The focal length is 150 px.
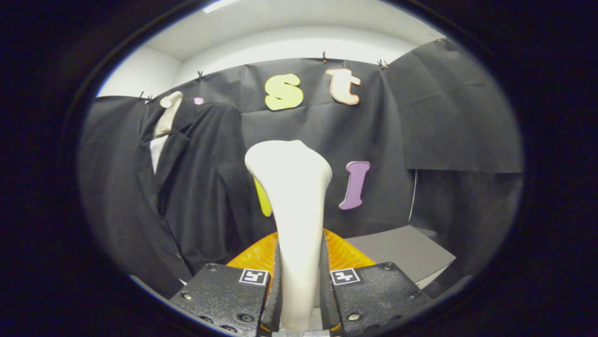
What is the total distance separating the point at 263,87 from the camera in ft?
2.213

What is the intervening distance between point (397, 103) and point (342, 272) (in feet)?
2.934

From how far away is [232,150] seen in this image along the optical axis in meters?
0.284

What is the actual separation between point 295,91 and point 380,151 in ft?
1.900

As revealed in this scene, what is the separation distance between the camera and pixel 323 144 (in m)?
0.709

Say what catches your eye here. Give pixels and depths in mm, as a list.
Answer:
- white garment steamer [294,210]: 120 mm
- dark suit jacket [196,187]: 249 mm

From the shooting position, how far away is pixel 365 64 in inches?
25.15

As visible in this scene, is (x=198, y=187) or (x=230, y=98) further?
(x=230, y=98)

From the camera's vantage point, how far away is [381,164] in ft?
2.437

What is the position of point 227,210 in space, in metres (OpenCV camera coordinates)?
(-0.154, 0.093, 0.268)

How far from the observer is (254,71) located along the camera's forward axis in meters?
0.661

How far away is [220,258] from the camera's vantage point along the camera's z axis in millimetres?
240

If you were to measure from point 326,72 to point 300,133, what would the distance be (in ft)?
1.461

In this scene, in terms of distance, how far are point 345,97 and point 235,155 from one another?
66.1 cm

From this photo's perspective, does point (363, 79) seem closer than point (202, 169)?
No

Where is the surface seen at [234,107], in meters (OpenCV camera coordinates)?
(-0.174, -0.182, 0.320)

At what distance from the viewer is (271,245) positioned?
106 mm

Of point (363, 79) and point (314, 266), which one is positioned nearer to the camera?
point (314, 266)
